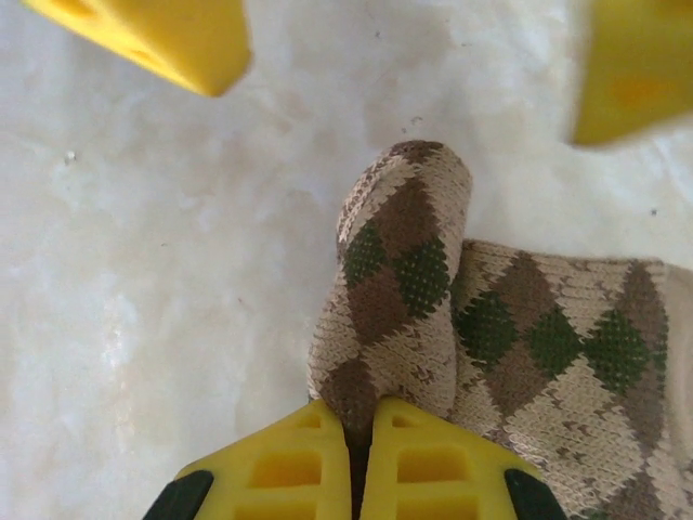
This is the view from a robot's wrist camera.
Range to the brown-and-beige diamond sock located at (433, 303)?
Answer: 8.3cm.
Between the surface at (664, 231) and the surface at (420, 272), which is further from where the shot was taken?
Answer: The surface at (664, 231).
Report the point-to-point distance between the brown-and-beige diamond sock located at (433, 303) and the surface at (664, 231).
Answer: 9.6cm.
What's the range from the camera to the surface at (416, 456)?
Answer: 7.0cm.
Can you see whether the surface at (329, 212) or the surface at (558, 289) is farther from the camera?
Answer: The surface at (329, 212).
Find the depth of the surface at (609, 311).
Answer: 9.4cm.
